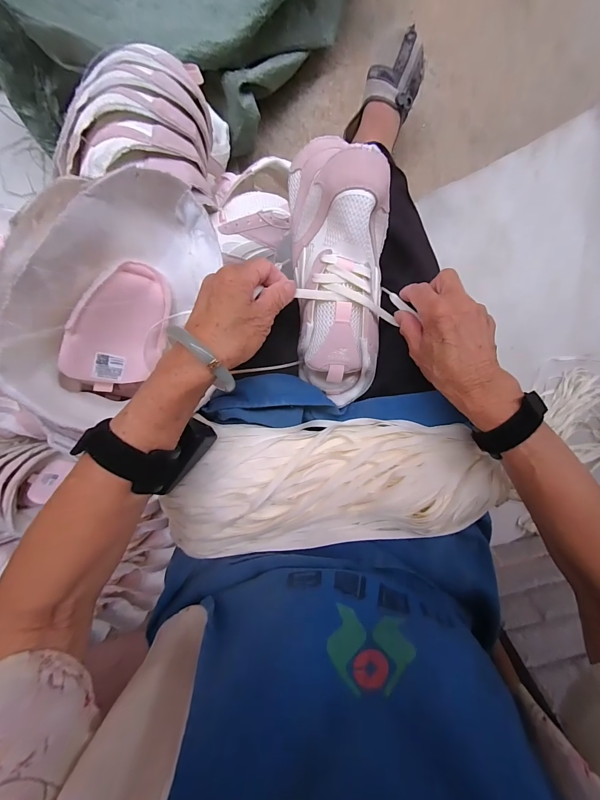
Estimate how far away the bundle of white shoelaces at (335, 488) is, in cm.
35.2
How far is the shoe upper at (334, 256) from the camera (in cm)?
34.4
